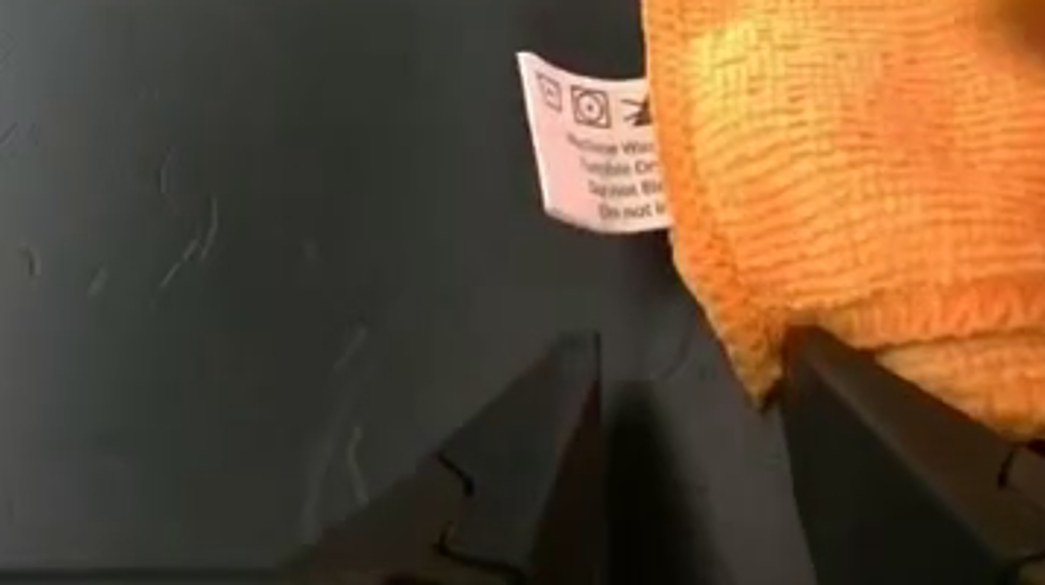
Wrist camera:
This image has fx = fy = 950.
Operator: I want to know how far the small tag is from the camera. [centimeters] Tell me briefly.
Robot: I'd estimate 12.5 cm.
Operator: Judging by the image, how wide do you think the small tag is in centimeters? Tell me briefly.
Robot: My estimate is 1.6 cm.
